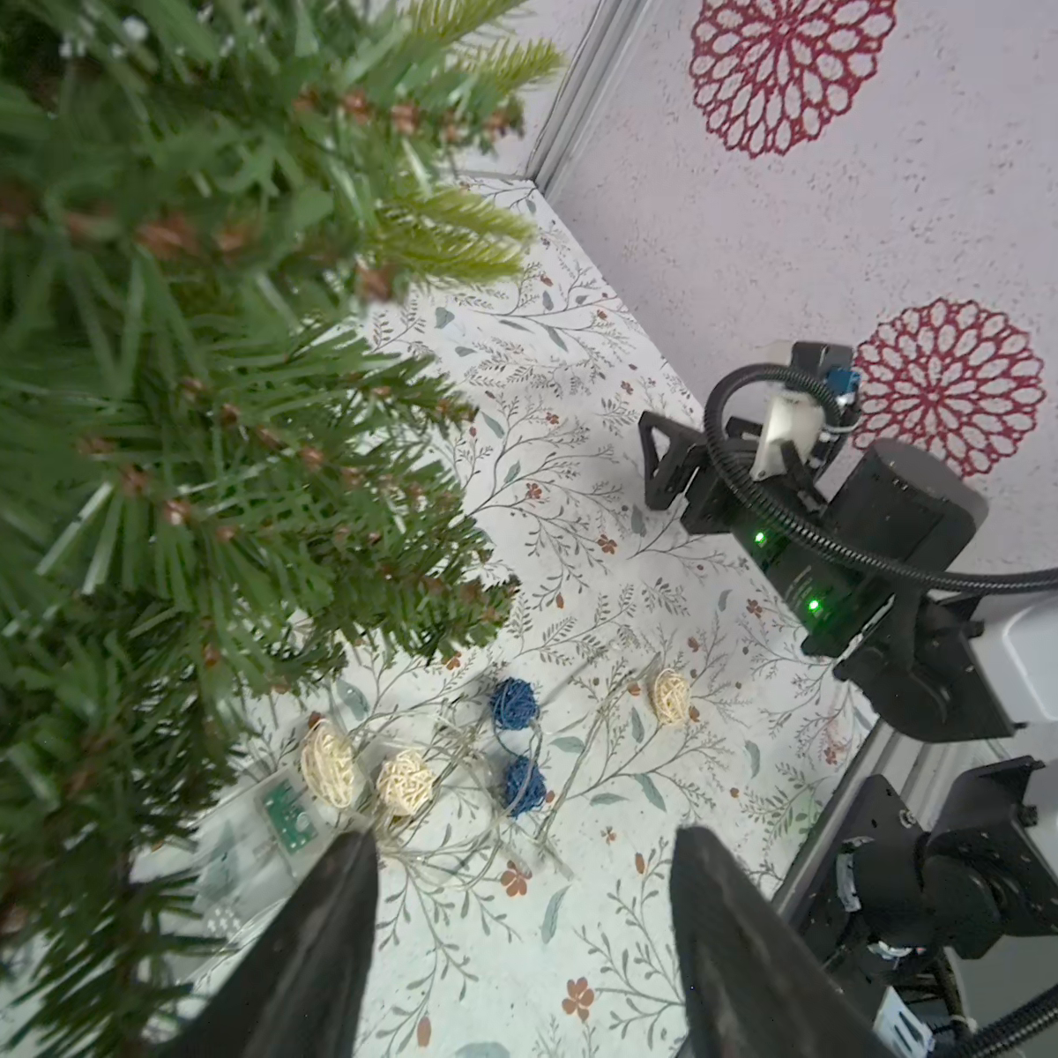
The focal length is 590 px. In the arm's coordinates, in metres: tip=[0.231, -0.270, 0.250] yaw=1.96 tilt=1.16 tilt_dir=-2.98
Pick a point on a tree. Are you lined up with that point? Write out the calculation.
Tree: at (95, 494)
Going straight down, the gripper lands at: (293, 948)
Gap right in the picture ≈ -0.078 m
Gap up in the picture ≈ 0.044 m
Picture right, in the arm's axes = (cos(yaw), sin(yaw)) = (cos(1.96), sin(1.96)) = (-0.379, 0.925)
Picture up, in the arm's axes = (-sin(yaw), cos(yaw)) = (-0.925, -0.379)
Move = gap right × picture right + gap up × picture up = -0.078 × (-0.379, 0.925) + 0.044 × (-0.925, -0.379) = (-0.011, -0.089) m
Goal = tip + move = (0.231, -0.270) + (-0.011, -0.089) = (0.220, -0.359) m
Distance to move = √((-0.011)² + (-0.089)²) = 0.090 m
Lined up (within 0.02 m)? 0.090 ≥ 0.02, so no
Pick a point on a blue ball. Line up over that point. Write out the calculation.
Blue ball: at (512, 696)
Going straight down, the gripper lands at: (293, 948)
Gap right in the picture ≈ 0.098 m
Gap up in the picture ≈ 0.122 m
Picture right, in the arm's axes = (cos(yaw), sin(yaw)) = (cos(1.96), sin(1.96)) = (-0.379, 0.925)
Picture up, in the arm's axes = (-sin(yaw), cos(yaw)) = (-0.925, -0.379)
Move = gap right × picture right + gap up × picture up = 0.098 × (-0.379, 0.925) + 0.122 × (-0.925, -0.379) = (-0.150, 0.044) m
Goal = tip + move = (0.231, -0.270) + (-0.150, 0.044) = (0.081, -0.226) m
Distance to move = √((-0.150)² + 0.044²) = 0.156 m
Lined up to begin with (within 0.02 m)? 0.156 ≥ 0.02, so no
